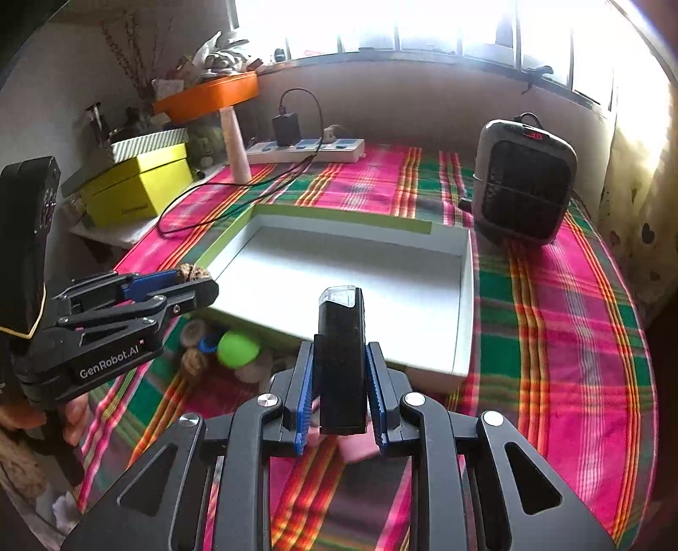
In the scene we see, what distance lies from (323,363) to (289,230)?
22.2 centimetres

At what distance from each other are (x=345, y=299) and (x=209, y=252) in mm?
183

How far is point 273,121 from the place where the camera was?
435mm

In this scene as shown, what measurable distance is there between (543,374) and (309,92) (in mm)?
699

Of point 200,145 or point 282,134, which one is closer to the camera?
point 282,134

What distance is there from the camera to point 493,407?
145 millimetres

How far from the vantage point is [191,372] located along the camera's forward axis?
6.53 inches

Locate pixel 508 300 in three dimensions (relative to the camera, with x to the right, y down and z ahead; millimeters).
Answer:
(160, 15, 205)

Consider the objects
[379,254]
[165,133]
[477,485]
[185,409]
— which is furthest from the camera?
[165,133]

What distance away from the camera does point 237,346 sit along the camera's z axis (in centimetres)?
16.9

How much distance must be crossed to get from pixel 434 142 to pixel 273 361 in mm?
570

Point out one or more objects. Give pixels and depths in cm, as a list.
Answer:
- black case (341,360): 10.6 cm
- green cap (238,349): 16.8 cm
- heater (523,190): 20.9 cm

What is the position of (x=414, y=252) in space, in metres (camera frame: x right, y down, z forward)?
(0.078, -0.032, 0.254)

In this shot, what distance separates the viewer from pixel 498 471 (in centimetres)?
4.3

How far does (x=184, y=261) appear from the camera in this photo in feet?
0.96

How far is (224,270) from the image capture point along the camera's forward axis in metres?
0.27

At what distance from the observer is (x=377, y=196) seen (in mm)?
339

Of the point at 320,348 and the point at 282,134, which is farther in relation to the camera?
the point at 282,134
